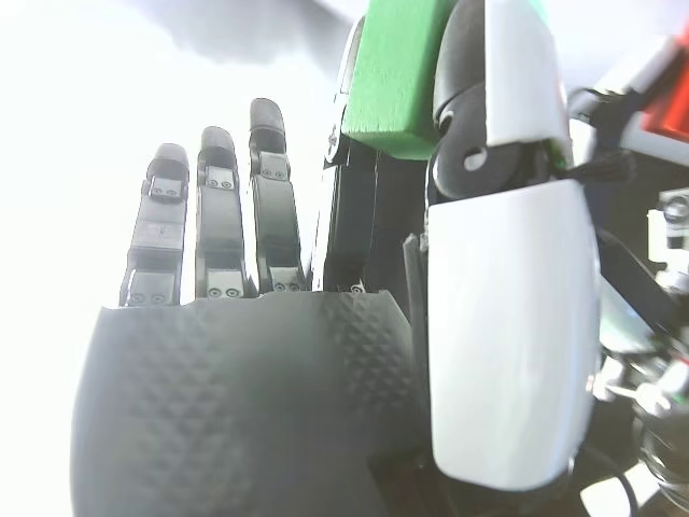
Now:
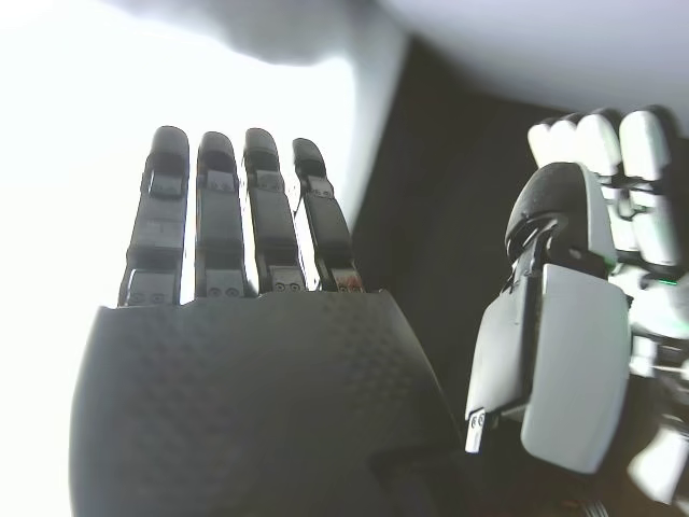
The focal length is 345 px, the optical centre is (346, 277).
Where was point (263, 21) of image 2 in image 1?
[218, 24]
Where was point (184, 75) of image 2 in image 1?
[137, 76]
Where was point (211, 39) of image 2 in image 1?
[164, 42]
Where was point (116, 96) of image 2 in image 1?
[71, 94]
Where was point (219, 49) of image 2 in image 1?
[172, 51]
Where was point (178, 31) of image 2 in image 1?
[129, 36]
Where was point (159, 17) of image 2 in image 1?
[110, 23]
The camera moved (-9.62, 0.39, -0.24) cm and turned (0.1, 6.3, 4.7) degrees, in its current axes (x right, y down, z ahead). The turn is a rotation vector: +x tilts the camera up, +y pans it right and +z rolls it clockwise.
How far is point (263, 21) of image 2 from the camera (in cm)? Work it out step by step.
Match in image 1: (218, 24)
Lens distortion: too large to triangulate
Depth ~ 29.2 cm
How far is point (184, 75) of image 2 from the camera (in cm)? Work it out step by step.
Match in image 1: (137, 76)
Lens distortion: too large to triangulate
Depth ~ 26.8 cm
